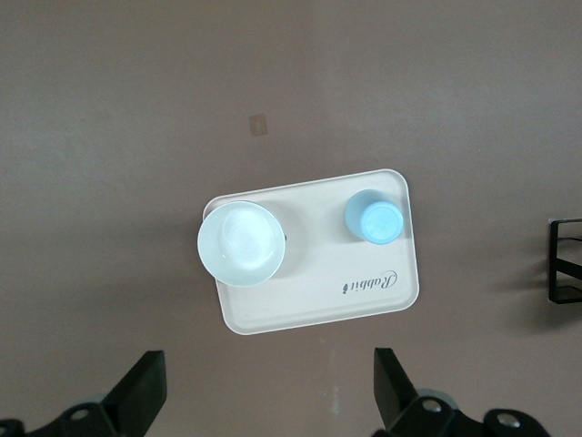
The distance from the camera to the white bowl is 52.0 cm.
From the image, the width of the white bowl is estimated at 12.0 cm.
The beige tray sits 55.5 cm from the camera.
